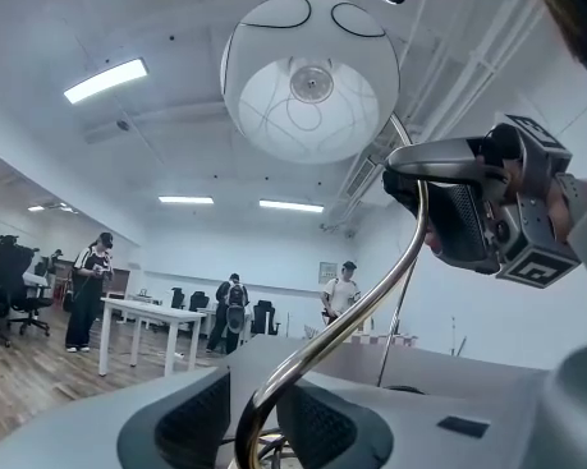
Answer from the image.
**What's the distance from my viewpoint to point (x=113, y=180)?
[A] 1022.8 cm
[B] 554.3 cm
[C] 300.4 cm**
[C]

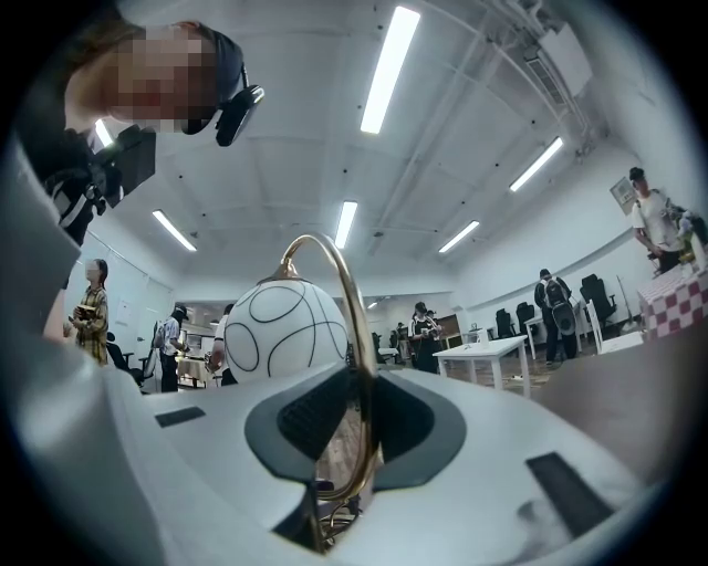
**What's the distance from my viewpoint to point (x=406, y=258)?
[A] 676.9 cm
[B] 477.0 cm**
[B]

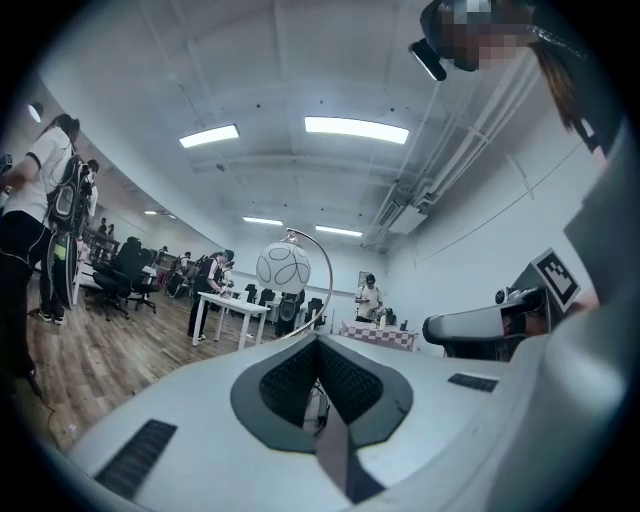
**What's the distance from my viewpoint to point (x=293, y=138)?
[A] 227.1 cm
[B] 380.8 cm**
[A]

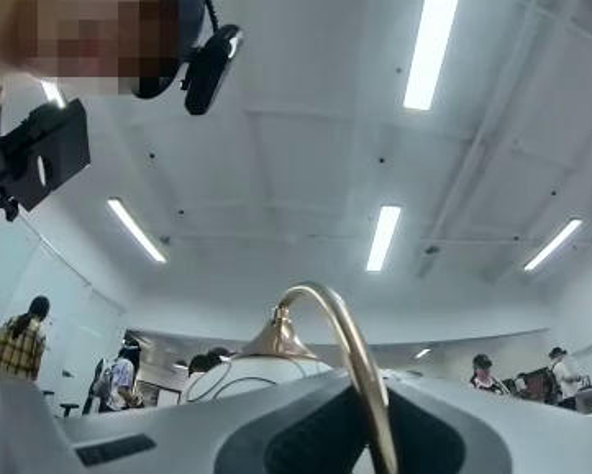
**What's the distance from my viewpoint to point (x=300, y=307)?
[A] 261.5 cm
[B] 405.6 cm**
[B]

